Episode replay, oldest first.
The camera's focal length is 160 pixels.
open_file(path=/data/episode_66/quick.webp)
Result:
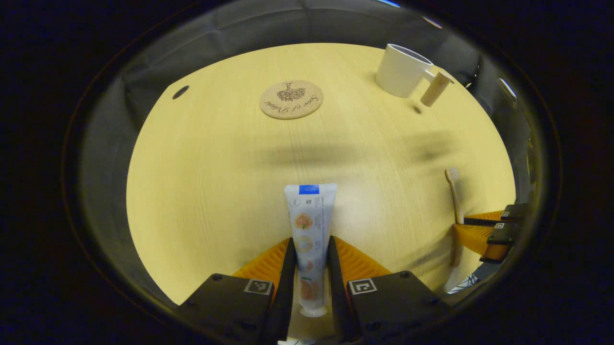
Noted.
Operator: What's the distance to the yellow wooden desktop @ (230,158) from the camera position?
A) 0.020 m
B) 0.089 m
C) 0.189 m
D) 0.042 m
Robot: C) 0.189 m
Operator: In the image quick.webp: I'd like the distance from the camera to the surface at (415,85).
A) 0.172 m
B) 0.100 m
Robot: A) 0.172 m
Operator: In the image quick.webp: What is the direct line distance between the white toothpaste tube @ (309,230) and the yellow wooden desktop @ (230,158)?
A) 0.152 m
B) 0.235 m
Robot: A) 0.152 m
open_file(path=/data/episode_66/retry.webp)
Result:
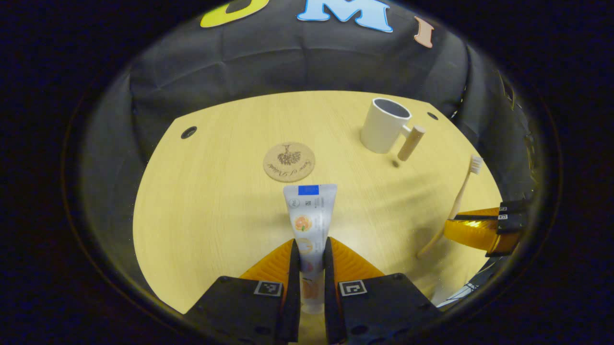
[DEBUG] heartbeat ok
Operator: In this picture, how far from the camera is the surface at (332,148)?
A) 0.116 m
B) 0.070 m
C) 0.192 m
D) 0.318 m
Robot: D) 0.318 m
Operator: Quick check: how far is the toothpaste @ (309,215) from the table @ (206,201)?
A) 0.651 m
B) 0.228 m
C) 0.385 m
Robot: B) 0.228 m
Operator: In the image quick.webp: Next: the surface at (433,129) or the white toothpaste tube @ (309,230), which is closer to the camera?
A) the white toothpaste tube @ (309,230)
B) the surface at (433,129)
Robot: A) the white toothpaste tube @ (309,230)
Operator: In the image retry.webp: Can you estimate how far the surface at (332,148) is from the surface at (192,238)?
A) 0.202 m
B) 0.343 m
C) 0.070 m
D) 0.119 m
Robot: B) 0.343 m
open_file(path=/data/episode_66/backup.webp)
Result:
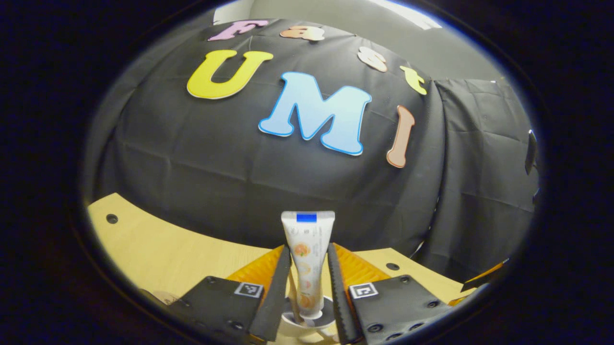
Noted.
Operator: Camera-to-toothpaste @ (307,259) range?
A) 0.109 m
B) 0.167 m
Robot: A) 0.109 m
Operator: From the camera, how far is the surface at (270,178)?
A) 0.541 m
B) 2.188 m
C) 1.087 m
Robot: A) 0.541 m
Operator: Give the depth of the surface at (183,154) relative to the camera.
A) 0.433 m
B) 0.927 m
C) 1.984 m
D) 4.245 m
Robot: A) 0.433 m
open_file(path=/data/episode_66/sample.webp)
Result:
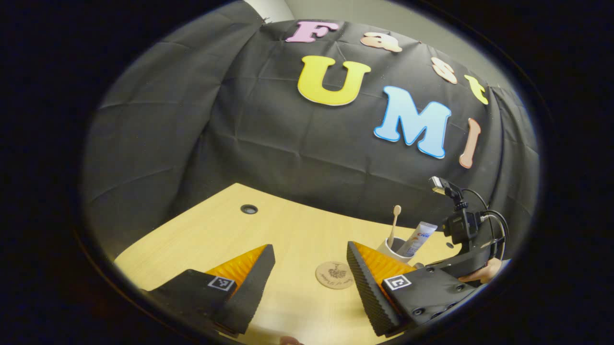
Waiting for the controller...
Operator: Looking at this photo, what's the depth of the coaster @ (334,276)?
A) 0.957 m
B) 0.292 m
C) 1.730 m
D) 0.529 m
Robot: B) 0.292 m
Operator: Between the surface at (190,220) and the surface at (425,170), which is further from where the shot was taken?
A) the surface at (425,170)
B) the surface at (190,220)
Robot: A) the surface at (425,170)
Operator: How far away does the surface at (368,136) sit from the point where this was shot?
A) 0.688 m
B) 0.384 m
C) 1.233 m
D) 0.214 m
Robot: A) 0.688 m
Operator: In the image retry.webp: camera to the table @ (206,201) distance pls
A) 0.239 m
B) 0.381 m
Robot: A) 0.239 m
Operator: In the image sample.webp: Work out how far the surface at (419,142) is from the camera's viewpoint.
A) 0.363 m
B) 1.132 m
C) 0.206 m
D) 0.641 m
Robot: D) 0.641 m
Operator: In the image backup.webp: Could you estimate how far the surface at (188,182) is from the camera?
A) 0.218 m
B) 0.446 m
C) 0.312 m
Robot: B) 0.446 m
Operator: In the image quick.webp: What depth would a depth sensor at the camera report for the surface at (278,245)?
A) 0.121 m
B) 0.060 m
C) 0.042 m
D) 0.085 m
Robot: A) 0.121 m
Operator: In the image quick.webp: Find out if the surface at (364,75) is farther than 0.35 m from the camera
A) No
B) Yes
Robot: A) No
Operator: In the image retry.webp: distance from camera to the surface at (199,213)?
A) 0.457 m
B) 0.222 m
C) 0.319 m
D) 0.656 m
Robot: B) 0.222 m
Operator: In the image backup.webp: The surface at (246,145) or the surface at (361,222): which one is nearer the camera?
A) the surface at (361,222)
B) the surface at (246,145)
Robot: B) the surface at (246,145)
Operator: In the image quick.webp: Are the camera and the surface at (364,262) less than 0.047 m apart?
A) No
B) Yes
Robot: A) No
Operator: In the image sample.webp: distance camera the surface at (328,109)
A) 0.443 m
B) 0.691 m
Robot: B) 0.691 m
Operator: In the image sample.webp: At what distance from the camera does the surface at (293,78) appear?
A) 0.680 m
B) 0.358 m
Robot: A) 0.680 m
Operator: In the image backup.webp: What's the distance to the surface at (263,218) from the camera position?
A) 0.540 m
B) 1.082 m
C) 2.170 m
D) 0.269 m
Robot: A) 0.540 m
